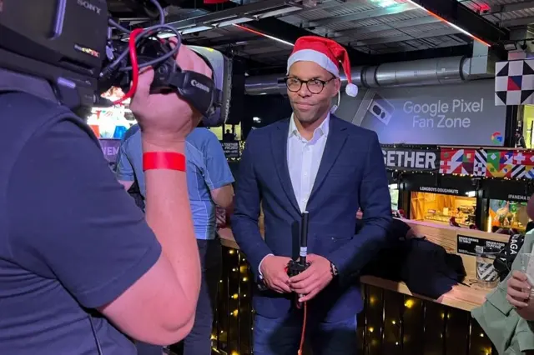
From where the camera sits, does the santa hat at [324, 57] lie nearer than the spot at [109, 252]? No
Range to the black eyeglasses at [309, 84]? Approximately 226.1 centimetres
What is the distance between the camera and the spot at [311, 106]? Approximately 225.0 centimetres
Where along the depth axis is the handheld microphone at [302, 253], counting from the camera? Approximately 208.9 centimetres
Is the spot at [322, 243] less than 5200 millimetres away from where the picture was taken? Yes
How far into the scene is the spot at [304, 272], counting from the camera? Approximately 209.0 centimetres
